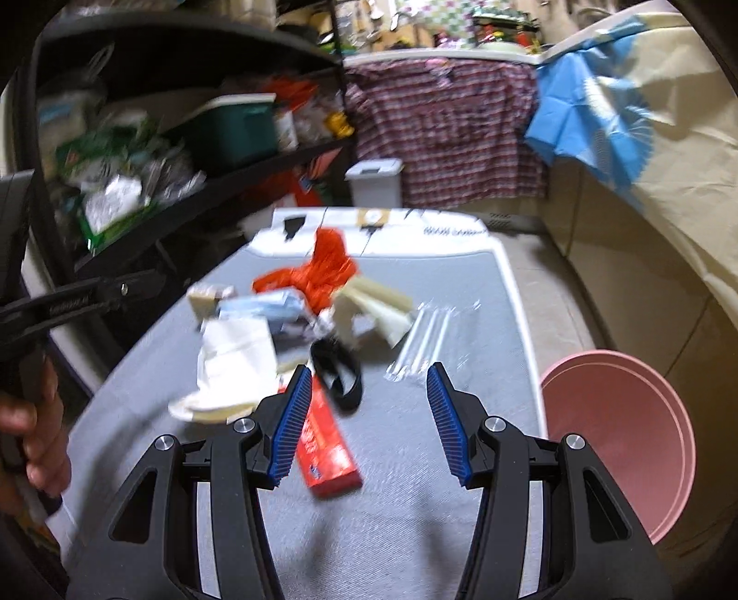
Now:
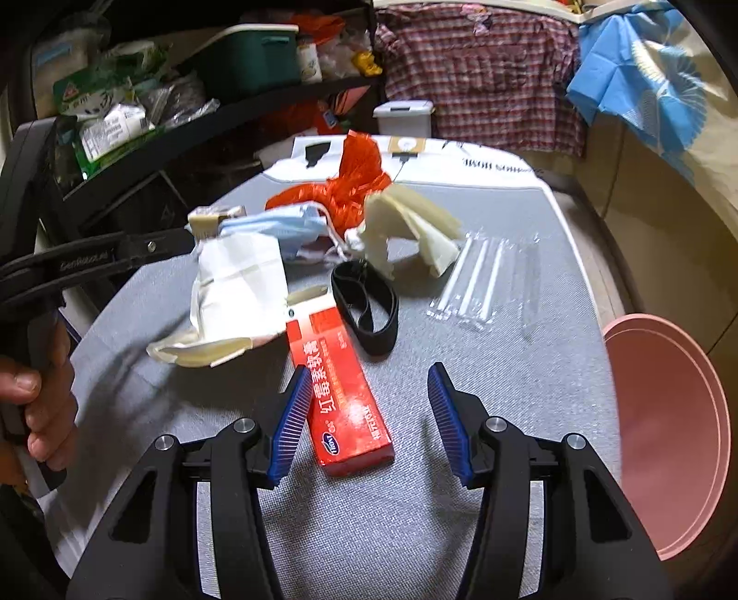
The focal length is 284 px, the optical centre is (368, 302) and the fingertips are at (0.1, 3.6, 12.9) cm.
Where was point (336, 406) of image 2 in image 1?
[317, 446]
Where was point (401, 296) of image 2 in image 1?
[365, 363]
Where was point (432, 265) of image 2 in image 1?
[386, 339]
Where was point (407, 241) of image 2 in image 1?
[368, 318]
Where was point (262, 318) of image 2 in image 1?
[257, 384]
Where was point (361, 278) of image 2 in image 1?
[333, 351]
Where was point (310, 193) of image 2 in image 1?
[290, 279]
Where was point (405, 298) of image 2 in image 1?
[368, 365]
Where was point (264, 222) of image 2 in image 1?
[254, 306]
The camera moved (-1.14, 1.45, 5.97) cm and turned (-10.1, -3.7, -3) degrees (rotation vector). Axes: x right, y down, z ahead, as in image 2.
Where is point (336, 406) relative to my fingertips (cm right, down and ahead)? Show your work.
Match in image 1: (317, 446)
Lens distortion: too large to triangulate
Depth ≈ 12.5 cm
Right of the camera ≈ -1.5 cm
Down from the camera ≈ 4.8 cm
Offset = (right, down, depth) - fingertips = (-1.5, 4.8, 12.5) - (0.1, 3.6, 12.9) = (-1.6, 1.2, -0.4) cm
Is that point where the fingertips would close? maybe
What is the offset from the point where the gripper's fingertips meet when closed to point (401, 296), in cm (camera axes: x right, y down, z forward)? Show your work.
Match in image 1: (365, 363)
Lens distortion: small
Corrected for the turn = (365, 363) rotated by (10.1, 3.7, 3) degrees = (381, 312)
Parallax in x = 381 - 401 = -20 px
Pixels from centre = 381 - 368 = 13 px
Depth = (focal length × move right - pixels from centre × move ahead) / parallax = (284 × (-1.14) - 13 × 5.97) / (-20) = (-323.76 - 77.61) / (-20) = -401.37 / (-20) = 20.1 cm
Right of the camera = (x - centre x) × depth / focal length = (401 - 368) × 20.1 / 284 = 2.3 cm
Down from the camera = (y - centre y) × depth / focal length = (296 - 302) × 20.1 / 284 = -0.4 cm
Offset = (right, down, depth) - fingertips = (2.3, -0.4, 20.1) - (0.1, 3.6, 12.9) = (2.2, -4.0, 7.2) cm
Is that point where the fingertips would close? no
